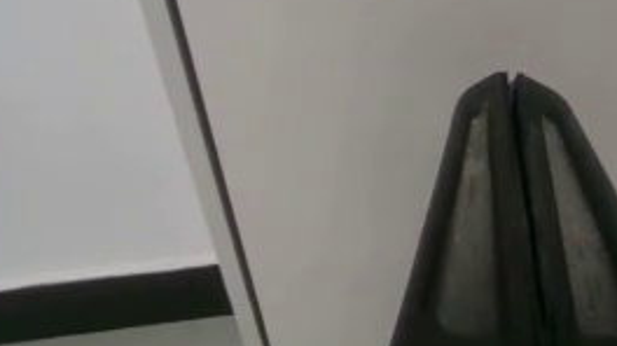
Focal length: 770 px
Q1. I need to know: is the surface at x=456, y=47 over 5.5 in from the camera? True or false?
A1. true

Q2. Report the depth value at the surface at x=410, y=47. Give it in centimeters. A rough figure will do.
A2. 30 cm

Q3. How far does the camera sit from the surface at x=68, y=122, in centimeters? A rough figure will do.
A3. 68 cm

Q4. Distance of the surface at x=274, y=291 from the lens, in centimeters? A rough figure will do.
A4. 38 cm

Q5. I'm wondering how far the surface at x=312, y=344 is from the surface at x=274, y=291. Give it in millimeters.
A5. 50 mm

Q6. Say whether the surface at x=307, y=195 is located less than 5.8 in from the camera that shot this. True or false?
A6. false

